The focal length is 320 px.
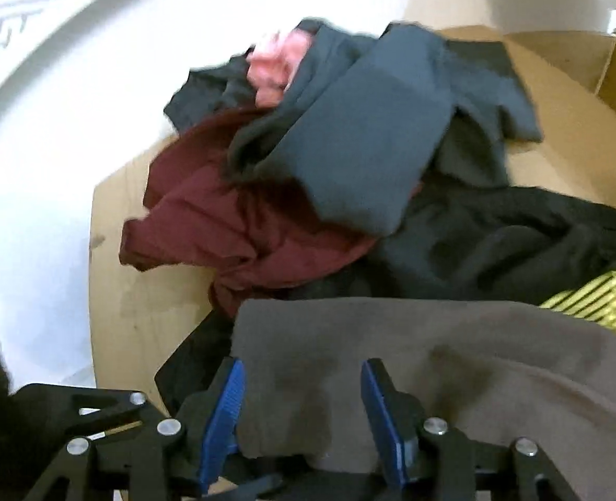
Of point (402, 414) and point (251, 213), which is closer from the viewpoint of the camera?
point (402, 414)

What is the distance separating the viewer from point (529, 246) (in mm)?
215

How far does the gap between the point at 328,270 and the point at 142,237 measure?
0.553 feet

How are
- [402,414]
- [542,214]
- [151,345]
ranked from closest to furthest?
[402,414]
[542,214]
[151,345]

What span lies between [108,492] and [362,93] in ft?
0.89

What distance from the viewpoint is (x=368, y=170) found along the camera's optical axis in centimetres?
23.3

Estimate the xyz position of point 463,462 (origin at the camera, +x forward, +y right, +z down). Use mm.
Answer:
(60, 39, 51)

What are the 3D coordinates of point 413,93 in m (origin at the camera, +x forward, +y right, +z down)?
(0.228, 0.085, -0.128)

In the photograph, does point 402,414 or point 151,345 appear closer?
point 402,414

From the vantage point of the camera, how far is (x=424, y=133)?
232 mm

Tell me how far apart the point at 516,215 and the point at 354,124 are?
15.6 centimetres

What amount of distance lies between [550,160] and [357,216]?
0.26 metres

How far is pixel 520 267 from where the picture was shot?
20.9 centimetres

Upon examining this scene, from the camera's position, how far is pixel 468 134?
0.25 meters

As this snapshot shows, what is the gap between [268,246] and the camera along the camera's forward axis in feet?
0.85

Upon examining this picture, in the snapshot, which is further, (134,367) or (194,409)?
(134,367)

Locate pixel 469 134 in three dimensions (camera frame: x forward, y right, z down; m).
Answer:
(0.251, 0.145, -0.107)

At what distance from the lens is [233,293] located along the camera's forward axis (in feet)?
0.88

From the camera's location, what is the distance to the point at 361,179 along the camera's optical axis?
234 millimetres

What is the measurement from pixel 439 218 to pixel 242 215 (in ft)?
0.55

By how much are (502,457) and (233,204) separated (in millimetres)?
259

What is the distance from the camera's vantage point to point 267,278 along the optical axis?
9.90 inches

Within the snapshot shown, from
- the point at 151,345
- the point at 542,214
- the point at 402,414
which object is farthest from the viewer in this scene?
the point at 151,345
